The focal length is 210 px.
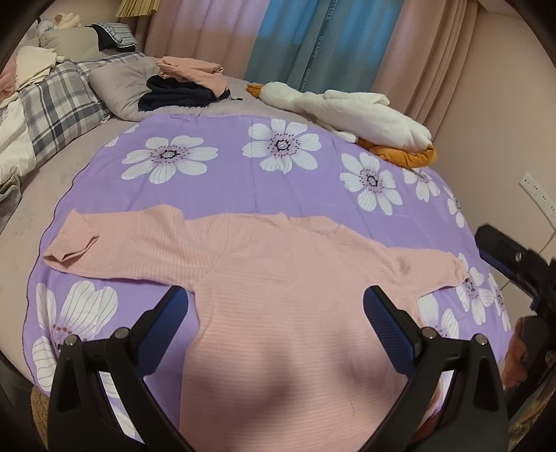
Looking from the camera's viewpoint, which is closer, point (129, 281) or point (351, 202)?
point (129, 281)

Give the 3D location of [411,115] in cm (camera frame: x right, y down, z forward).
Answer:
(96.9, -81.6, 118.2)

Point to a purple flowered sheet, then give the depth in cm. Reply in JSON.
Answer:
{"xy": [222, 194], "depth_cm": 40.9}

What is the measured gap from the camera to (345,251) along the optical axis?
1.211 ft

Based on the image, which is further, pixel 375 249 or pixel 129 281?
pixel 375 249

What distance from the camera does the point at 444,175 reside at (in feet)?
3.92

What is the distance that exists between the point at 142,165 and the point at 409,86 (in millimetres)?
1635

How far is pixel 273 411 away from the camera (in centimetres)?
16.4

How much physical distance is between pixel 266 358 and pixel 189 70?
0.78 m

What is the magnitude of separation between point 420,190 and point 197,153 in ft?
2.52

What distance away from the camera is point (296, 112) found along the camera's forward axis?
81.7 centimetres

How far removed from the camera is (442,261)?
446mm

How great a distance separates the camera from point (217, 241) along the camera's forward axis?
0.31 metres

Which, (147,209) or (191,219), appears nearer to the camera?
(147,209)

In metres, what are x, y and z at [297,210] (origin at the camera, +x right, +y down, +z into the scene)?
(0.038, -0.035, 0.431)

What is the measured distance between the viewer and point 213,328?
22.0 centimetres

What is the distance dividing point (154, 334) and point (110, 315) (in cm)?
20.2

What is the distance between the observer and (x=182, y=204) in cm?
35.8
